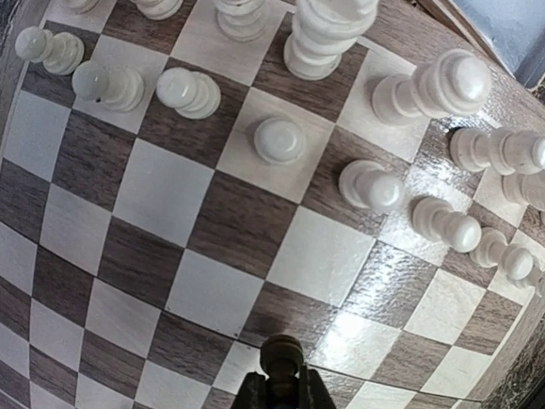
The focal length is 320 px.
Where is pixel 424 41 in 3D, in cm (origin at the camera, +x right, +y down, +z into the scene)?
(5.5, -5.9, 9.8)

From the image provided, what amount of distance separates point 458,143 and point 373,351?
88mm

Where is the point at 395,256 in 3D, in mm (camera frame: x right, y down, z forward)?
(46, 19, 113)

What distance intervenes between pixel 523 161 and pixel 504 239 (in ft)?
0.146

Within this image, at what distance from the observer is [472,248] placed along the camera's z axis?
8.5 cm

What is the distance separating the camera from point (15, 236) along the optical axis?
0.110 meters

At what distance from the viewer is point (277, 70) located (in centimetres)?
10.0

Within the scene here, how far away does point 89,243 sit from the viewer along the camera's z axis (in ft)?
0.364

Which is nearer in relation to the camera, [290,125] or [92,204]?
[290,125]

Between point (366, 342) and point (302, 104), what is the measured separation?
0.095 m

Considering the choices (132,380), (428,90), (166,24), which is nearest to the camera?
(428,90)

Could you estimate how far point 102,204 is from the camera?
0.108m

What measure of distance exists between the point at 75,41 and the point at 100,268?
8.6cm

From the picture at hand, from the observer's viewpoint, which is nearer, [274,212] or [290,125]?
[290,125]

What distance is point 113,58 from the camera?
0.098 meters

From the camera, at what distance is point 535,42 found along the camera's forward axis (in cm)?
11.7

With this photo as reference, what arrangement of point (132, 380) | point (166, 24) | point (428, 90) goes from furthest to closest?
point (132, 380) → point (166, 24) → point (428, 90)

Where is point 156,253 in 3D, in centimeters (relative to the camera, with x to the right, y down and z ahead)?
(-4.2, 1.8, 11.2)

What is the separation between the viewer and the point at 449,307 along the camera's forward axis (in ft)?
0.384

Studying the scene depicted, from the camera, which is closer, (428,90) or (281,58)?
(428,90)

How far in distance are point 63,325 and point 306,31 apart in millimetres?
147

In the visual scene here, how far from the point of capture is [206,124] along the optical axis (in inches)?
4.08

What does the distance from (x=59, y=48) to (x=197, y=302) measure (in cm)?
10.6
